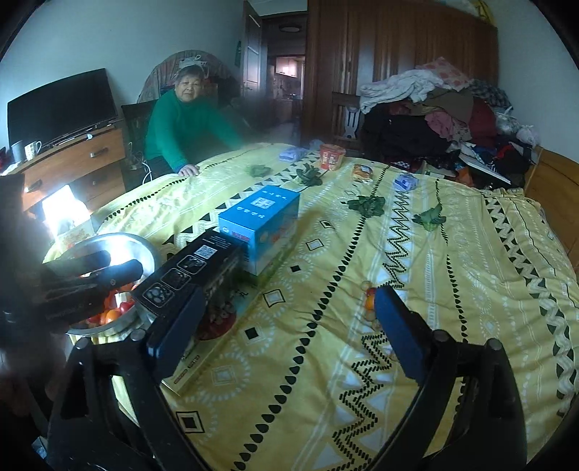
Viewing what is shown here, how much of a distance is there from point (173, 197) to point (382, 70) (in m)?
1.978

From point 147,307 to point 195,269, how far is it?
3.48 inches

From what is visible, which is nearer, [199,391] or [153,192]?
[199,391]

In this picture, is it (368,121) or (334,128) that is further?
(334,128)

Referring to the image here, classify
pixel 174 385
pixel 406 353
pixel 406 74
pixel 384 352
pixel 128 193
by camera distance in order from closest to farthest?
pixel 406 353 < pixel 174 385 < pixel 384 352 < pixel 128 193 < pixel 406 74

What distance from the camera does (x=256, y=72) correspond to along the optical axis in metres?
2.182

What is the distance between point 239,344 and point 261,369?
0.186 ft

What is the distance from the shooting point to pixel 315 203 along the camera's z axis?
0.745 meters

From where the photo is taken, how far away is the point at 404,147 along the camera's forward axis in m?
1.291

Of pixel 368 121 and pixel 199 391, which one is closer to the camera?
pixel 199 391

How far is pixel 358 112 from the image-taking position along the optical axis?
1736mm

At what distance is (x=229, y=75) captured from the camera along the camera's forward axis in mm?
1887

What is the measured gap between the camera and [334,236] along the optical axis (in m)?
0.581

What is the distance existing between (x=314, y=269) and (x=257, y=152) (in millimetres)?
948

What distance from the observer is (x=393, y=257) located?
544mm

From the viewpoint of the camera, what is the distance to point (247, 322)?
0.360m

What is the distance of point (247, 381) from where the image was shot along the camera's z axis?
0.269 metres

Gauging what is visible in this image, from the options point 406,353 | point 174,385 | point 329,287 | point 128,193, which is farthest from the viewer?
point 128,193

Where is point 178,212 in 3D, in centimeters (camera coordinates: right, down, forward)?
(-33.8, -5.6, 64.2)

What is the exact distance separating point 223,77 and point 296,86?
1.182 meters

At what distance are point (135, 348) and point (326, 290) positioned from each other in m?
0.414

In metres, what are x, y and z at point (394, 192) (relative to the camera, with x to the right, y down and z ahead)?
(0.494, -0.174, 0.919)

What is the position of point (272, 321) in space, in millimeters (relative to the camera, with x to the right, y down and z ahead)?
(-23, 158, 365)
